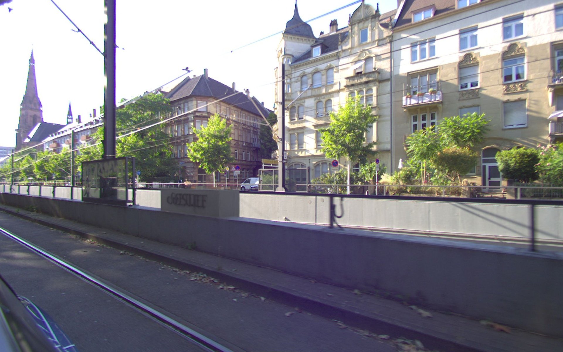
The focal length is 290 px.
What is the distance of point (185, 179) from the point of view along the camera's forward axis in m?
51.4

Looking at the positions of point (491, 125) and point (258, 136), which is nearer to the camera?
point (491, 125)

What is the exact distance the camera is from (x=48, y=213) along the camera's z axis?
11004 mm

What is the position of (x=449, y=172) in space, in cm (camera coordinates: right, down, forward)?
(1461, -21, 2487)

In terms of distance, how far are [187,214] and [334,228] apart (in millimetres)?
10506

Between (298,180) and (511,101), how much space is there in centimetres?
2133

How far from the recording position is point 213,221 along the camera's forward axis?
17.2 meters

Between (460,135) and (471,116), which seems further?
(460,135)

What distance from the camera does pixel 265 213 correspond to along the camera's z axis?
580 inches

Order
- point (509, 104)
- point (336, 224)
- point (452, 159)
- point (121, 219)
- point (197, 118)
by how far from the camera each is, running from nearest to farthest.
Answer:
point (121, 219) < point (336, 224) < point (452, 159) < point (509, 104) < point (197, 118)

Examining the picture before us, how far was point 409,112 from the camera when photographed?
28.5 meters

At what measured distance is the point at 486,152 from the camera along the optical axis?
2490 centimetres

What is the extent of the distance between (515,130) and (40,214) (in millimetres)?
31249

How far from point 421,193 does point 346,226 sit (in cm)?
1453

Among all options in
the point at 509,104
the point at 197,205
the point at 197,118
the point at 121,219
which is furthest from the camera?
the point at 197,118

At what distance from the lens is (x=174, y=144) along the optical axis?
176 ft

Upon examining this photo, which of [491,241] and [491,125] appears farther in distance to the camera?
[491,125]

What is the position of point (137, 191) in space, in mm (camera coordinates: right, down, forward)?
(-3331, 380, 6984)

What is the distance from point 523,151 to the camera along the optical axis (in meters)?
20.7

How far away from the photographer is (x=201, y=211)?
710 inches

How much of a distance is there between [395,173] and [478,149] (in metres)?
7.16

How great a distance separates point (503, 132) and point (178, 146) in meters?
46.6

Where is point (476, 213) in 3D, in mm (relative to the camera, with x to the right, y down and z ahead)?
(6300, 1197, 9229)
